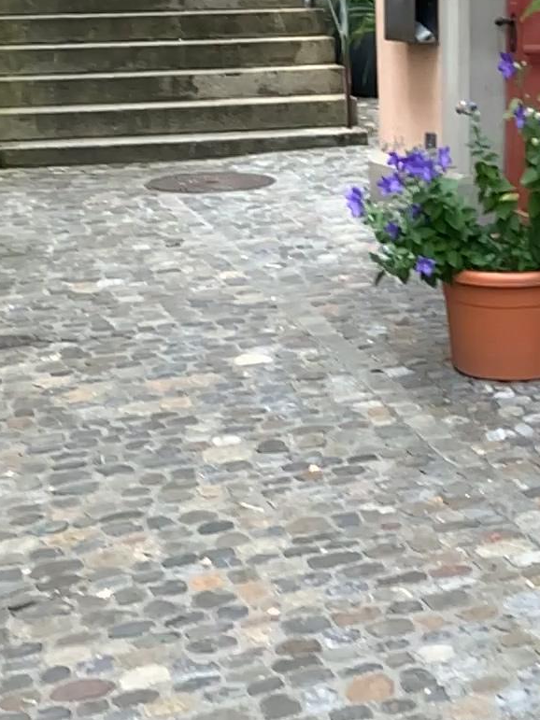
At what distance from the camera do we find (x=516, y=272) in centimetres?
449

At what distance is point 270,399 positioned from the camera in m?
4.61

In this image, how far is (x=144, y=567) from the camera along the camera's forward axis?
3.54m

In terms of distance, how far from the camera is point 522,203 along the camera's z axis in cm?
459

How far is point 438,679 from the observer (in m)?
2.97

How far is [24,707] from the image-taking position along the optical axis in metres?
2.96

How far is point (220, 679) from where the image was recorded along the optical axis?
9.91 feet

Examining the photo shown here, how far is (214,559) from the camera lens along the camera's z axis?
3.56 metres
